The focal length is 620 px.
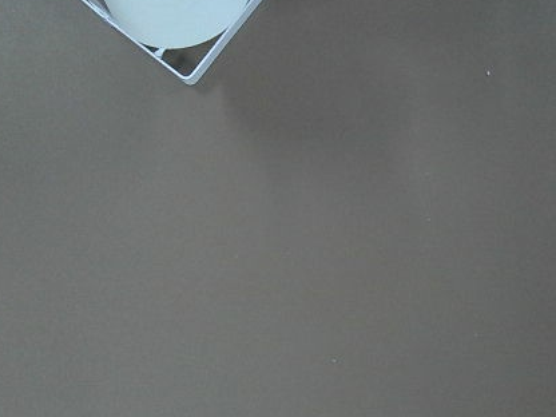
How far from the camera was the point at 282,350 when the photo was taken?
38.1cm

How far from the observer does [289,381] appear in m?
0.380

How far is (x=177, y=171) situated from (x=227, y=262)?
65 mm

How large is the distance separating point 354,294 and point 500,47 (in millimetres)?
179

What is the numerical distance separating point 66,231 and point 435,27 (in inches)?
10.36

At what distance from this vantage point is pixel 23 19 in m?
0.401

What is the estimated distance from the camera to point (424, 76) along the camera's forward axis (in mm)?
385

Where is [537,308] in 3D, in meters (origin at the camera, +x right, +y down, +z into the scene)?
(0.158, 0.061, 0.373)

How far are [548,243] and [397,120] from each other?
11.9cm

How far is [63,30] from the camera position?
1.310ft

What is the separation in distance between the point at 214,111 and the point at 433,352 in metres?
0.201

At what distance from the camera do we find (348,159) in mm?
385

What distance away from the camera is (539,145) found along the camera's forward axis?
0.378 metres

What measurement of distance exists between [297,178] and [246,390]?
134 mm

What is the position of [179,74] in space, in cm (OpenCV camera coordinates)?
(-6.0, -8.2, 38.3)

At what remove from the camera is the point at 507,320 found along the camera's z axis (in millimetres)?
374

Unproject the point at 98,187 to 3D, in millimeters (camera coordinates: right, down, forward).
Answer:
(-112, -13, 393)

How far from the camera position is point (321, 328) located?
14.97 inches
